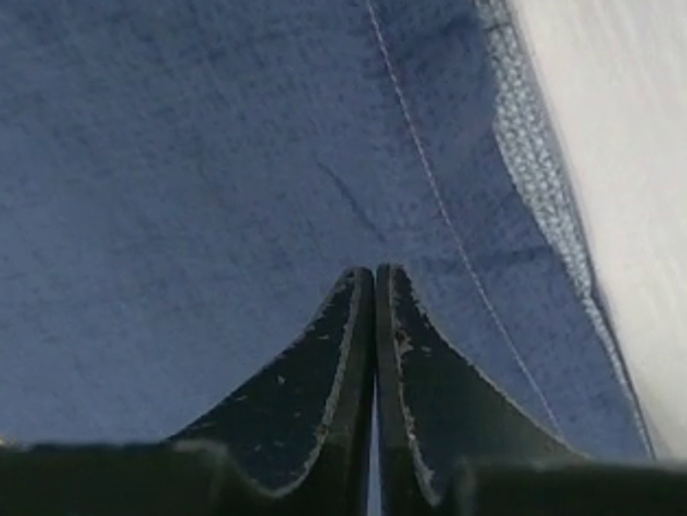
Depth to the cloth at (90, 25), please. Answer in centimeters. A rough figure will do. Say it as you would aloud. nineteen centimetres
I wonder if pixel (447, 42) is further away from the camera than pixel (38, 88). nope
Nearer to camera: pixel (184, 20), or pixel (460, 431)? pixel (460, 431)
